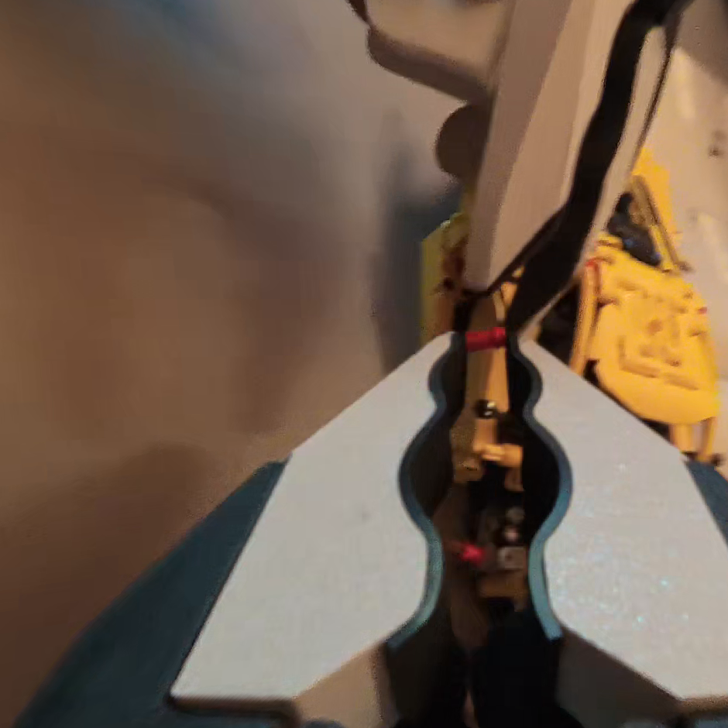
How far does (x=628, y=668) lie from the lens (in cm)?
5.9

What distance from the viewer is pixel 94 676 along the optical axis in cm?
7.1

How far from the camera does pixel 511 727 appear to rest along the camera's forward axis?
0.190 metres

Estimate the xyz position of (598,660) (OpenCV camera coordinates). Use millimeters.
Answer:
(25, 32, 61)

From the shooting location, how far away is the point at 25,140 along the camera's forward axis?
0.686ft

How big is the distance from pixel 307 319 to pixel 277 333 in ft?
0.042

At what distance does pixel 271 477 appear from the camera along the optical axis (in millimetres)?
97

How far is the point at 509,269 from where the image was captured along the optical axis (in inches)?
5.24

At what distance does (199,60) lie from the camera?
0.245 meters

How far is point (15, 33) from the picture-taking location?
0.219 metres

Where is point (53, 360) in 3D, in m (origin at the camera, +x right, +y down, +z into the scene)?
(-0.080, 0.000, 0.191)

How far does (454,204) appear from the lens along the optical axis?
0.923 ft

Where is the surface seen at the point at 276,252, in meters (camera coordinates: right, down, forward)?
(-0.027, -0.038, 0.233)
